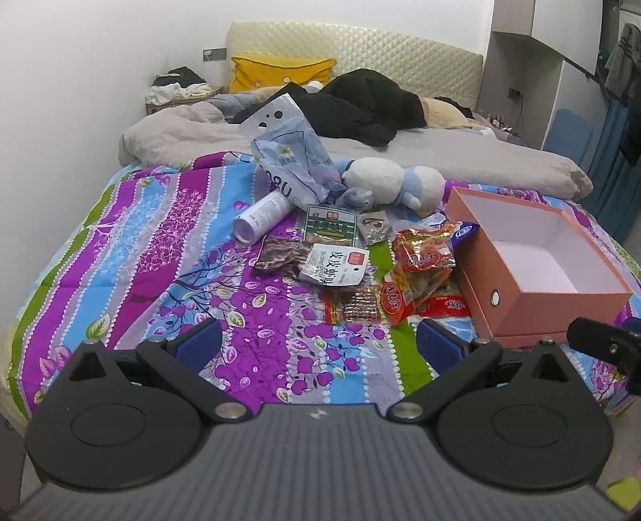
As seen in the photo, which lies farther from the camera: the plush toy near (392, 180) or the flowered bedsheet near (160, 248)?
the plush toy
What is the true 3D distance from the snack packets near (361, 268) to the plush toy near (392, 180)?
9.8 inches
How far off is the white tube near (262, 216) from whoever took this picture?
21.5 inches
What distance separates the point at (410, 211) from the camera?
27.4 inches
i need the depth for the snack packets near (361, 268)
18.9 inches
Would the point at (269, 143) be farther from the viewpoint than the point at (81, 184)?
no
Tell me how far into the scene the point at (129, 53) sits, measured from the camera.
44.3 inches
